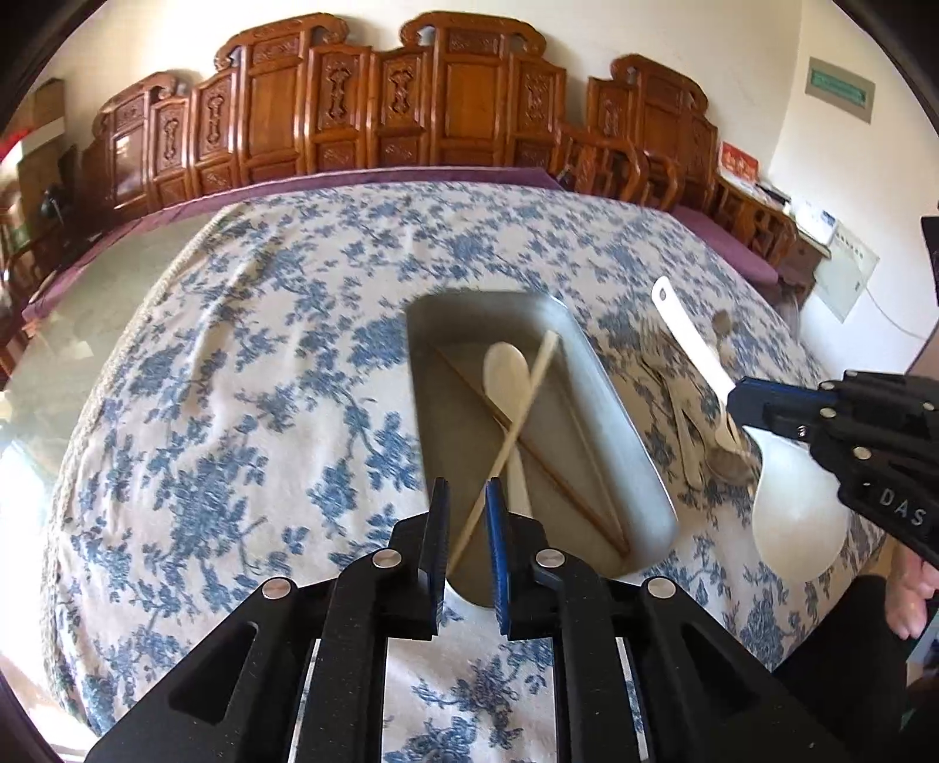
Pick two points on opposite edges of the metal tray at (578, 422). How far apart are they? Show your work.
True size ≈ 12.9 cm
Edges: (425, 475), (619, 397)
Size in pixels = √((619 - 425)² + (475 - 397)²) = 209 px
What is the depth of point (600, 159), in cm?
83.0
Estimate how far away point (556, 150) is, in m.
1.068
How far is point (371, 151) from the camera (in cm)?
100.3
